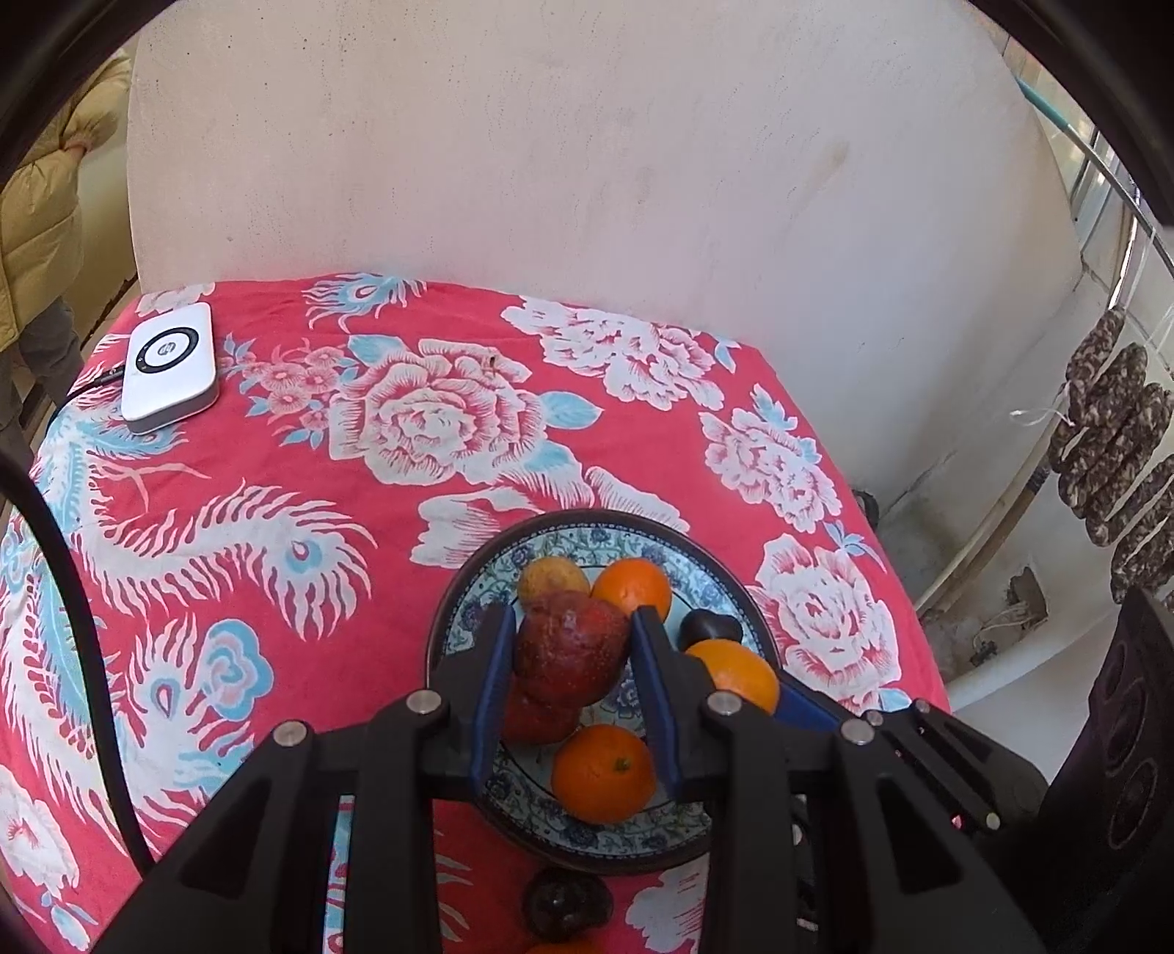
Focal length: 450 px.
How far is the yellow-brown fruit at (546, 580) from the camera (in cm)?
16.1
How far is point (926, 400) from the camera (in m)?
0.563
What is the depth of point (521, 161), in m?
0.226
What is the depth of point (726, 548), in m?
0.230
